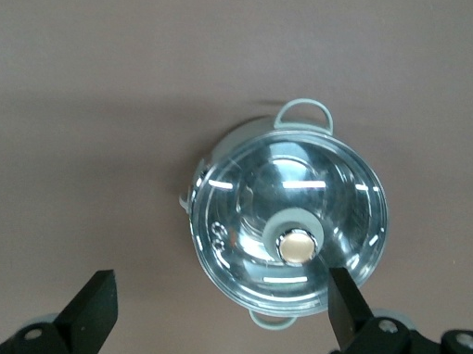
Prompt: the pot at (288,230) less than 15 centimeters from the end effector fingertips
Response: No.

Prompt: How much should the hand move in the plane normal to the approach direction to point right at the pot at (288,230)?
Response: Right by 5.9 centimeters, then down by 6.0 centimeters.

